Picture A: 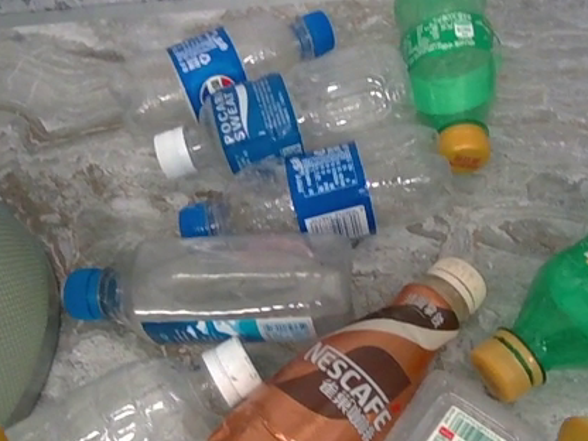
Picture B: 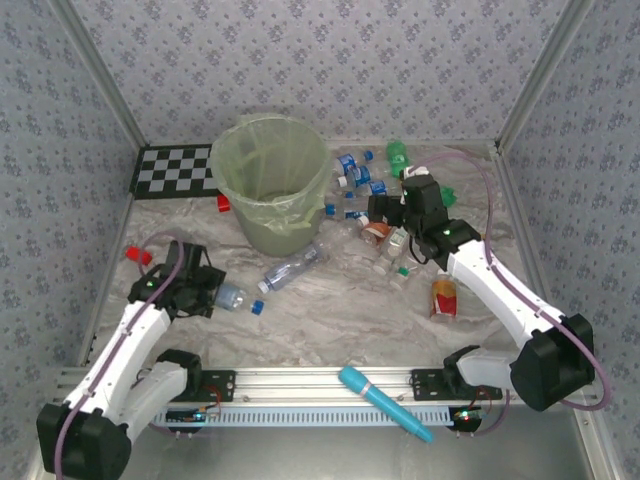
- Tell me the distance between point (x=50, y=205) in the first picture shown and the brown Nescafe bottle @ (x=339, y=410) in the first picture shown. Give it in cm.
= 26.6
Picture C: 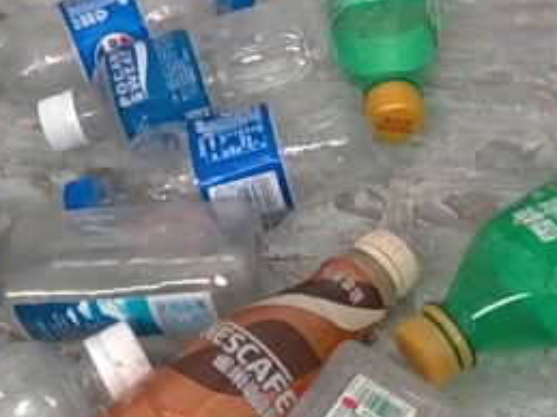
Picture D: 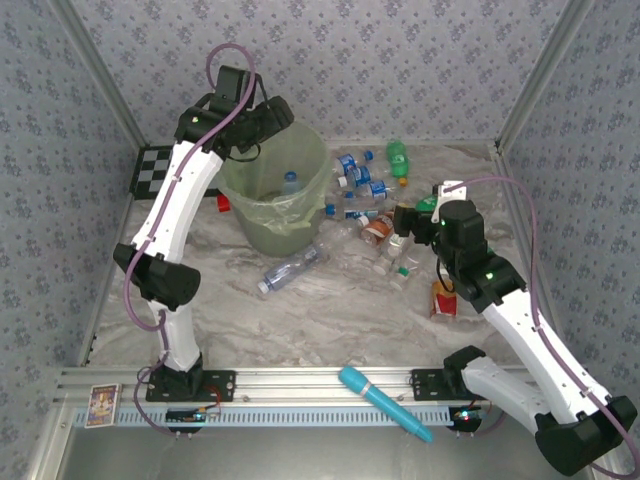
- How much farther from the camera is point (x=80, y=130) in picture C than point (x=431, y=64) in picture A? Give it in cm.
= 10.6
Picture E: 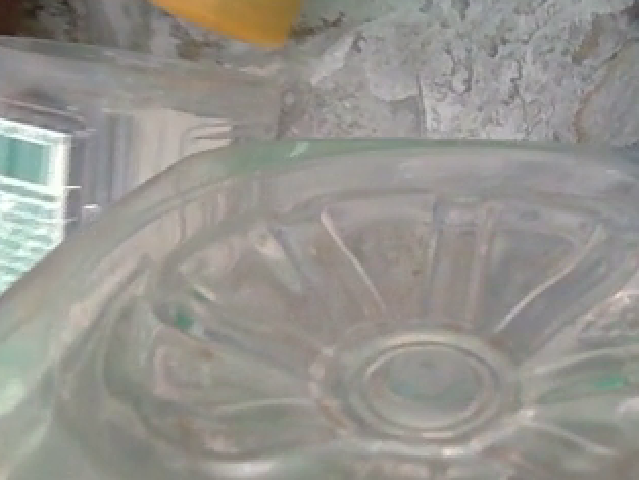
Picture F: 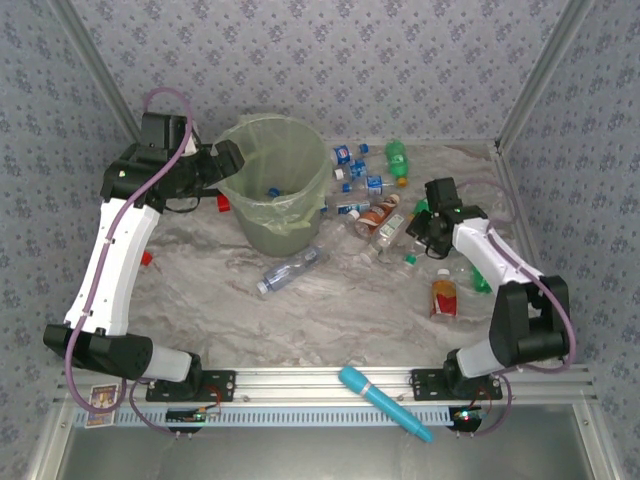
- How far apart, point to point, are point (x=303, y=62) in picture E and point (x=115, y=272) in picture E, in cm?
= 6.8
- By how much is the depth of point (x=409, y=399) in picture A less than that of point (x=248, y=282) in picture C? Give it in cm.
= 11.2
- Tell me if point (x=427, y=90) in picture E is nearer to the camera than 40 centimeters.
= yes
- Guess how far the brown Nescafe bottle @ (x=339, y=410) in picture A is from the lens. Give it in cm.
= 24.0
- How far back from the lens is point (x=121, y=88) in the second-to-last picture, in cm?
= 14.6
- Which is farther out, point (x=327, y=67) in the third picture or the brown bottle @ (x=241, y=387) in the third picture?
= point (x=327, y=67) in the third picture
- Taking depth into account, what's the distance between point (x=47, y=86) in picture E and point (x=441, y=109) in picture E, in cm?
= 8.2
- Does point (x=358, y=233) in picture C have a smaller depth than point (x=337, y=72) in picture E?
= no
